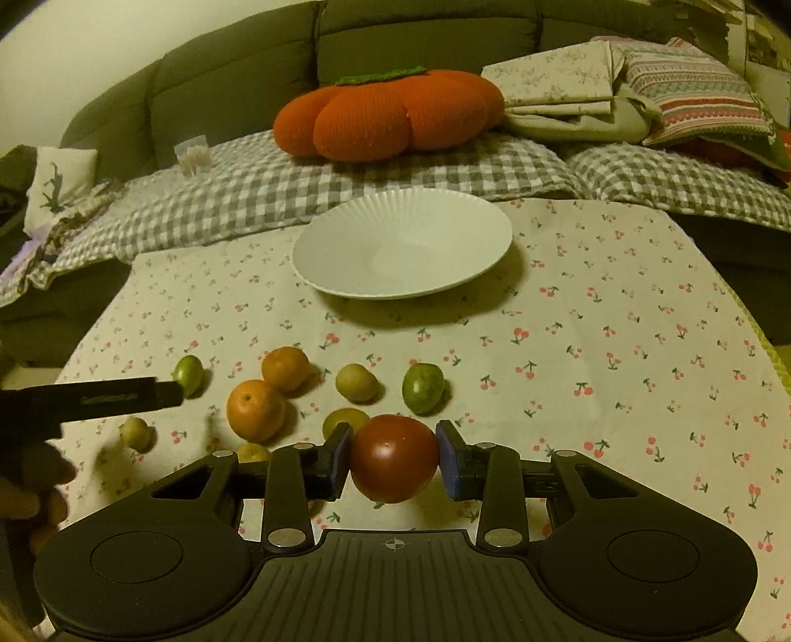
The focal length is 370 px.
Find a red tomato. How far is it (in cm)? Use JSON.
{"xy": [394, 457], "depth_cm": 11.7}
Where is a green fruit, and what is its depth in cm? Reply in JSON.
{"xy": [422, 387], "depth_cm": 23.1}
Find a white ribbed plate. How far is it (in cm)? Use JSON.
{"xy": [346, 276], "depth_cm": 33.8}
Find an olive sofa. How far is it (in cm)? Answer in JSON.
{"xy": [247, 74], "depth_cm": 76.1}
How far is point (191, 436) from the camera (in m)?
0.250
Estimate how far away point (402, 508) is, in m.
0.194
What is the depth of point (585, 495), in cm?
6.6
